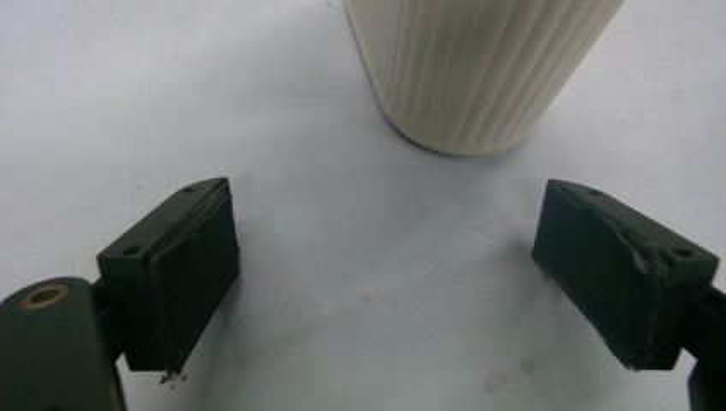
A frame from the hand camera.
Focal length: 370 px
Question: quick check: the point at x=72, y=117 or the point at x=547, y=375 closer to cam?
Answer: The point at x=547, y=375, by the look of it.

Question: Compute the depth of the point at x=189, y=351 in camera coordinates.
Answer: Roughly 6.8cm from the viewpoint.

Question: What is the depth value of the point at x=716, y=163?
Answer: Roughly 11.6cm from the viewpoint.

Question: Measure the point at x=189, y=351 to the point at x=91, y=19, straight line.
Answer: I get 14.1cm.

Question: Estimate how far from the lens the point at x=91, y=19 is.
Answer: That's 14.0cm.

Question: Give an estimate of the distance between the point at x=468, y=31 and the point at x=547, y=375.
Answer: That's roughly 8.3cm.

